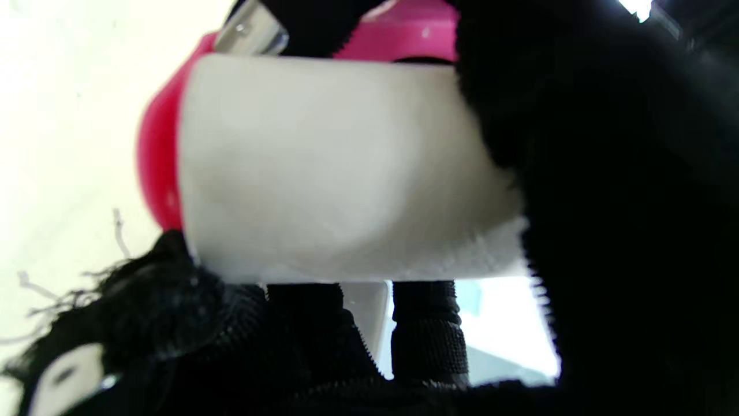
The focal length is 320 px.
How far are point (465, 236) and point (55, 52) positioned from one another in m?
0.233

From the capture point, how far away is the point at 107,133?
0.780 ft

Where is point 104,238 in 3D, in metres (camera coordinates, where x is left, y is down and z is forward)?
(0.241, 0.024, 0.296)

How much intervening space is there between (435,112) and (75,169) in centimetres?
26.5

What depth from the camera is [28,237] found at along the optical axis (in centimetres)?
20.7

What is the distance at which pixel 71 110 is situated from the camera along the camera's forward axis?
19.7 cm

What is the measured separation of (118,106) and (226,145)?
9.25 inches

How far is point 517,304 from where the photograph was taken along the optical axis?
0.599 m

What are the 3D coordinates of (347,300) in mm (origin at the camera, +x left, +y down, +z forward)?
(19, 145, 523)

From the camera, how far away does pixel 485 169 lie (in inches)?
2.91

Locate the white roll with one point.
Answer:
(340, 168)

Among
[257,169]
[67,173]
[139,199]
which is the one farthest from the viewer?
[139,199]

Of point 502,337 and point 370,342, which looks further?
point 502,337

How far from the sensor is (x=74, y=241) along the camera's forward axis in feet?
0.840

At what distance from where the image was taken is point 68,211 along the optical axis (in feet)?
0.767

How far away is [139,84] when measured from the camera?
0.811 feet

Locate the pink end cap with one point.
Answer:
[159,161]

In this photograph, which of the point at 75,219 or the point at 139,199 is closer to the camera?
the point at 75,219

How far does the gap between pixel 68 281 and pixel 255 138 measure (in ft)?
1.031
